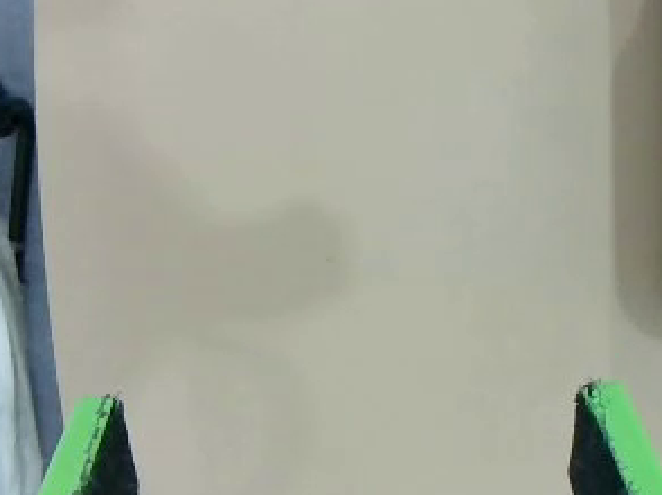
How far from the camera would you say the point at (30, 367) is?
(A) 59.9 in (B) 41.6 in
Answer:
(B)
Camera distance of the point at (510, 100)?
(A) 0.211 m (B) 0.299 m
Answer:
(B)
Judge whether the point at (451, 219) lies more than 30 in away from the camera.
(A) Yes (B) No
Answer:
(B)
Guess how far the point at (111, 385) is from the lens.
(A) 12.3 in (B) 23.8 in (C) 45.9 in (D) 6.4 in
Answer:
(A)
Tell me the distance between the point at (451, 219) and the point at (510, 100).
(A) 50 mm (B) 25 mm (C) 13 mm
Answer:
(A)
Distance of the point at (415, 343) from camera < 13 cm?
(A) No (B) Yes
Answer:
(A)
